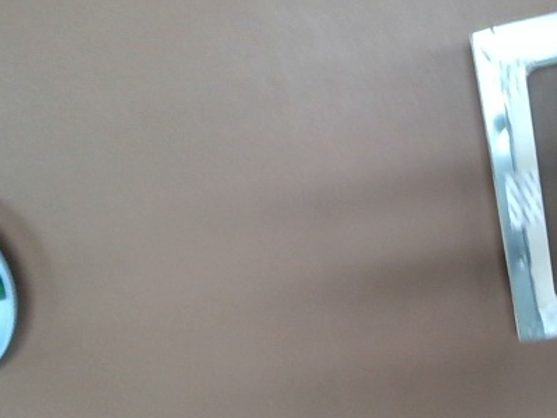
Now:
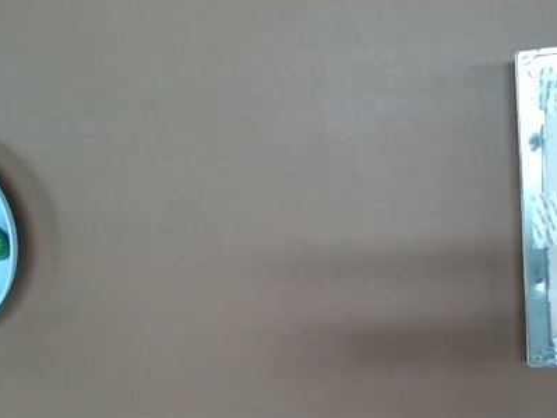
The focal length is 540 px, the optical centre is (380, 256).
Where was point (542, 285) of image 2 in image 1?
[524, 263]
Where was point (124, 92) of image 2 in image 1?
[90, 124]
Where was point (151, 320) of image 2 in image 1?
[154, 340]
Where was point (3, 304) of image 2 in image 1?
[12, 341]
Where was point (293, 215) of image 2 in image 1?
[275, 224]
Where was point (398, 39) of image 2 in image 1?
[353, 36]
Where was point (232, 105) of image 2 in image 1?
[198, 123]
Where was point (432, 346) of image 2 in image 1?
[425, 331]
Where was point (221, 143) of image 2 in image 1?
[193, 162]
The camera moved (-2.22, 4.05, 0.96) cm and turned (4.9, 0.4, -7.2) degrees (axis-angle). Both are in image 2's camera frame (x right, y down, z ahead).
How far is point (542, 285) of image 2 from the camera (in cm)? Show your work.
Match in image 1: (524, 263)
Lens distortion: small
Corrected for the turn = (524, 263) rotated by (-4.9, -0.4, 7.2) degrees = (516, 327)
Parallax in y = 327 − 285 = 42 px
Pixels from centre = 327 − 256 = 71 px
Depth = (focal length × move down − pixels from centre × move ahead) / parallax = (540 × 4.05 − 71 × 0.96) / 42 = (2187 − 68.16) / 42 = 2118.84 / 42 = 50.4 cm
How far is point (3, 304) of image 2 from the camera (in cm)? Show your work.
Match in image 1: (12, 341)
Lens distortion: small
Corrected for the turn = (12, 341) rotated by (-4.9, -0.4, 7.2) degrees = (-9, 341)
Parallax in y = 341 − 304 = 37 px
Pixels from centre = 341 − 256 = 85 px
Depth = (focal length × move down − pixels from centre × move ahead) / parallax = (540 × 4.05 − 85 × 0.96) / 37 = (2187 − 81.6) / 37 = 2105.4 / 37 = 56.9 cm
